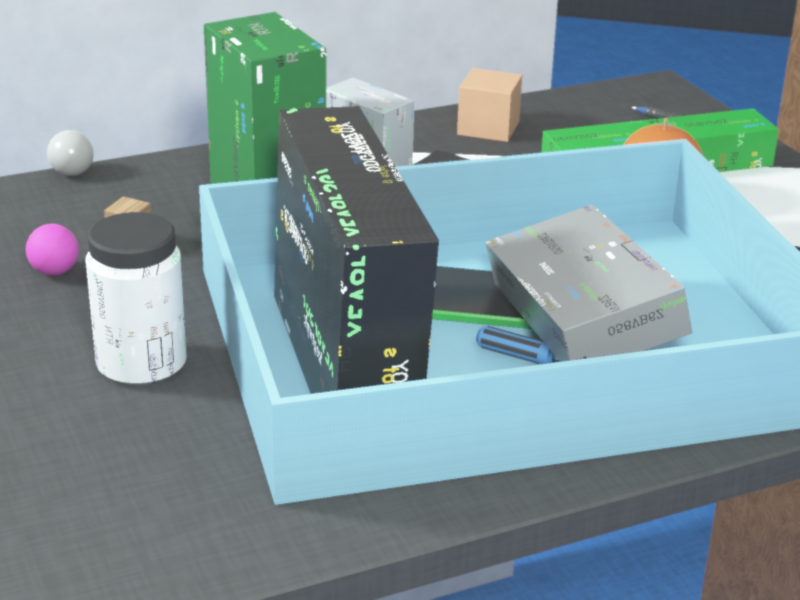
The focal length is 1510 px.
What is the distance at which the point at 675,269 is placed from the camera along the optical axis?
1.195 meters

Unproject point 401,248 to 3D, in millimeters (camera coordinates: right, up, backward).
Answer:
(1, 31, -903)

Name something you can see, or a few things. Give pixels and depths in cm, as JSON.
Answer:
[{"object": "box", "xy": [350, 254], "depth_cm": 89.6}]

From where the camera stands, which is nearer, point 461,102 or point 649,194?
point 649,194

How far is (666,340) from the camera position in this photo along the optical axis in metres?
1.015

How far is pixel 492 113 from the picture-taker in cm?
139.6

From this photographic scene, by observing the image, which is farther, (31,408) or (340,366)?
(31,408)

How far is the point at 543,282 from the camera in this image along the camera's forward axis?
1056 mm

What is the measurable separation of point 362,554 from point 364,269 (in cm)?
17.0

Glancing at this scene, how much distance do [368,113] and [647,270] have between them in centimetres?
33.1

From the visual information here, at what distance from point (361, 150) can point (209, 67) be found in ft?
0.832

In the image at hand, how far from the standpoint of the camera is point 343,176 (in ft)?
3.202

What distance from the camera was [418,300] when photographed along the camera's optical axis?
3.034ft

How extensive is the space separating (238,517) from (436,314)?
0.857 feet

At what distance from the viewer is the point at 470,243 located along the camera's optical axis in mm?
1225

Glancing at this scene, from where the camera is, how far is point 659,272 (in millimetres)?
1028

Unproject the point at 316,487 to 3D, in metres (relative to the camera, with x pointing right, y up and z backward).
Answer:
(-0.052, -0.116, -0.935)

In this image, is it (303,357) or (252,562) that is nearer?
(252,562)
